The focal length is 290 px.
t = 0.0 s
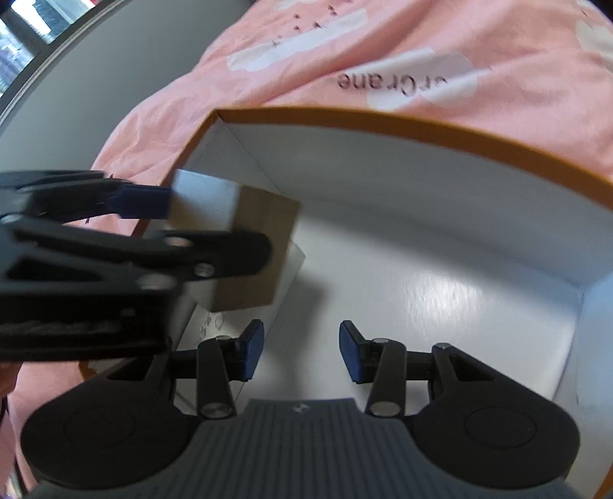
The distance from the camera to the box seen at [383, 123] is 14 cm.
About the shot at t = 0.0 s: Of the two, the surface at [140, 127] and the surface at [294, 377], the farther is the surface at [140, 127].
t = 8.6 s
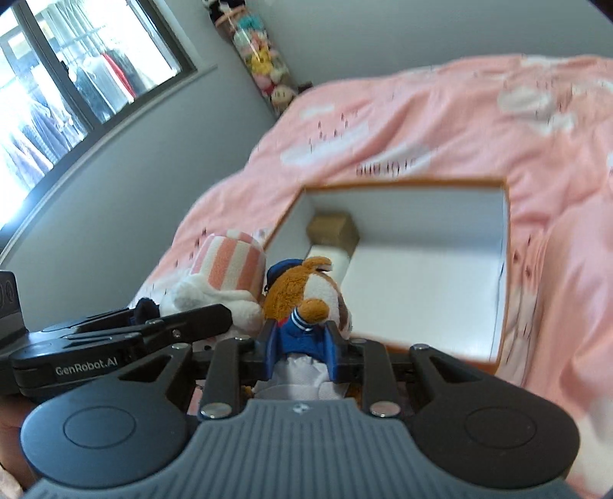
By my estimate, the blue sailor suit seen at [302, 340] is 12 cm from the camera.
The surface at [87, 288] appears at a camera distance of 110 cm.
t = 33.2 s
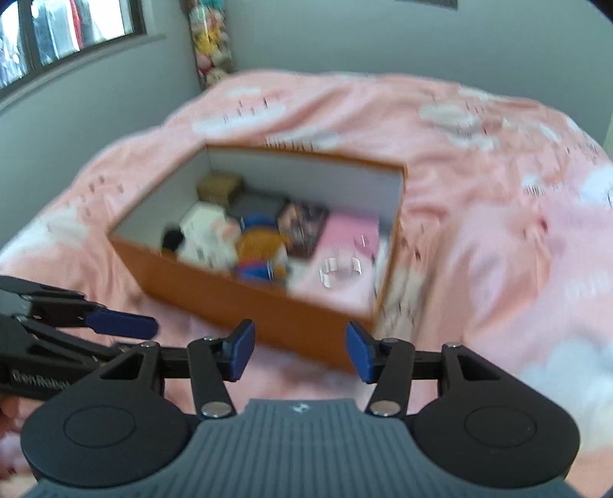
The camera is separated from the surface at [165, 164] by 49 cm.
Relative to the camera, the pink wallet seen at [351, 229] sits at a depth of 38 cm.
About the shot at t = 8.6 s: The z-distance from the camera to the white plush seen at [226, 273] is 18 cm.
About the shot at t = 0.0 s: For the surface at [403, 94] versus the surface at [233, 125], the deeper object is the surface at [403, 94].
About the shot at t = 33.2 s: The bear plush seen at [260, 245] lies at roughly 31 cm from the camera.
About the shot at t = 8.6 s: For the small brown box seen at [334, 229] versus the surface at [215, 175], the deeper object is the surface at [215, 175].
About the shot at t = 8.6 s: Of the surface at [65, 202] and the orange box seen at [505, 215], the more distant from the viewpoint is the surface at [65, 202].
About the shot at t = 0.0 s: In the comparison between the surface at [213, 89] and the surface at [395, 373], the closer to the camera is the surface at [395, 373].
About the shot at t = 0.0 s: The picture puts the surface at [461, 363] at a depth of 8 cm.
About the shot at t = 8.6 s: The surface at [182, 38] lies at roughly 125 cm from the camera.
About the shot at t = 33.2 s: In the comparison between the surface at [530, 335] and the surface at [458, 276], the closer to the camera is the surface at [530, 335].
